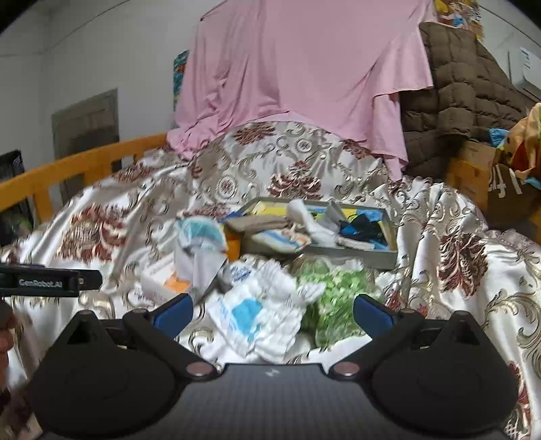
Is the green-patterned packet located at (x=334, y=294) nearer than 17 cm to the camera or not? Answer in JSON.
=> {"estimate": false}
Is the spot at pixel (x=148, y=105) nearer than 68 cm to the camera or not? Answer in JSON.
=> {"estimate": false}
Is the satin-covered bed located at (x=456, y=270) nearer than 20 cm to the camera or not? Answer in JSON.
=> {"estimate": false}
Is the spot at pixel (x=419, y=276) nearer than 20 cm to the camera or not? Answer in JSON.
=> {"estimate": false}
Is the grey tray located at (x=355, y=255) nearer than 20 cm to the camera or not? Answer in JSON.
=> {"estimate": false}
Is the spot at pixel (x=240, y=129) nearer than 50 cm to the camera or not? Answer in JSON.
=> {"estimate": false}
